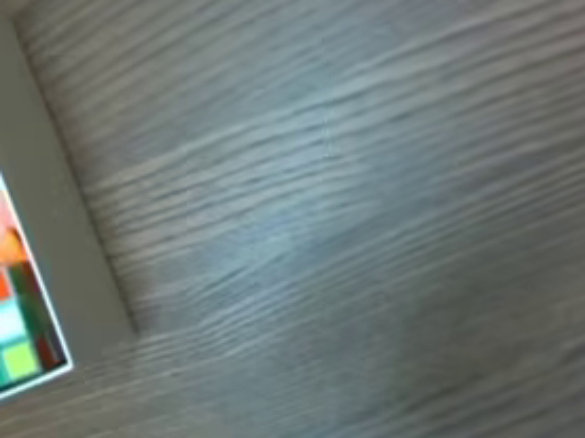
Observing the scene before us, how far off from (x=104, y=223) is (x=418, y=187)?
167mm

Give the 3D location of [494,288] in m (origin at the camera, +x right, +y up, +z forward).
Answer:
(0.098, -0.035, 0.358)

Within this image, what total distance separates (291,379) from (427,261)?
9.3 cm

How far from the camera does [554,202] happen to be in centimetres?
35.6

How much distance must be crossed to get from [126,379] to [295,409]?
95mm

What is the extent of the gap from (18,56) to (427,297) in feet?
0.834

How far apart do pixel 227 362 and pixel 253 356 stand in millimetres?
14

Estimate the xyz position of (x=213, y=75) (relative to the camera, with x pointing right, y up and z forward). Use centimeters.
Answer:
(-4.3, 7.6, 37.0)

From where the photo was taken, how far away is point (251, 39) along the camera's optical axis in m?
0.369

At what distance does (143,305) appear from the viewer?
1.220 feet

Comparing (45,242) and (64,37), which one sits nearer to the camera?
(45,242)

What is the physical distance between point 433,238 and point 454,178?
0.102ft

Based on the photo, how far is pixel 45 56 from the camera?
0.377m

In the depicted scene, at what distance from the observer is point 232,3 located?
14.54 inches

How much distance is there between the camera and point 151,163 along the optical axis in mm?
372

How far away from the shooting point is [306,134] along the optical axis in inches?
14.39

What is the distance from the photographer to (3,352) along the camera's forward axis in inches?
12.46

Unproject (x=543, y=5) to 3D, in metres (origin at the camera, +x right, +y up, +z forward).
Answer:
(0.117, 0.101, 0.358)

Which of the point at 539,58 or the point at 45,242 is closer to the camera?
the point at 45,242

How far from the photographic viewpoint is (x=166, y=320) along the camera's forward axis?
370 millimetres
